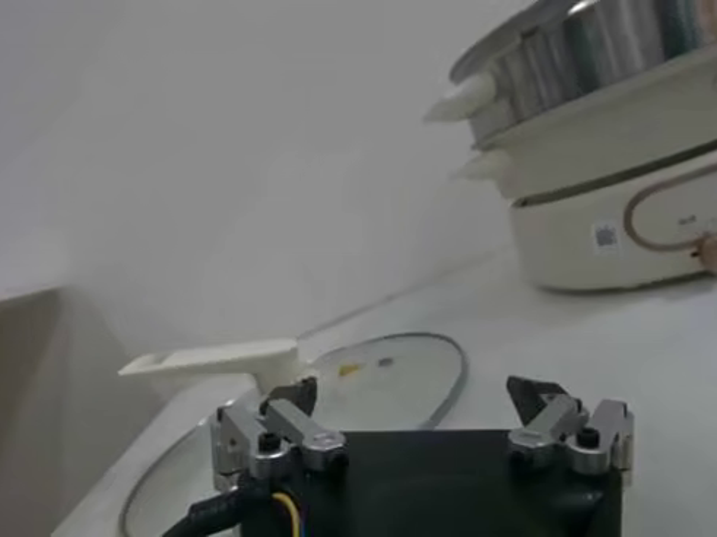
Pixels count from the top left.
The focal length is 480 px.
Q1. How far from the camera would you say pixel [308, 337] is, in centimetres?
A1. 68.7 cm

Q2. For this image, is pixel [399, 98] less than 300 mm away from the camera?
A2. No

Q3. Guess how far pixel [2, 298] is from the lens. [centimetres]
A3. 55.1 cm

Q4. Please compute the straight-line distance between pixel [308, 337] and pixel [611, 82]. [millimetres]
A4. 499 mm

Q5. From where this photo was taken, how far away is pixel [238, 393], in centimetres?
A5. 57.4 cm

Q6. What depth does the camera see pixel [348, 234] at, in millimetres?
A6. 695 mm

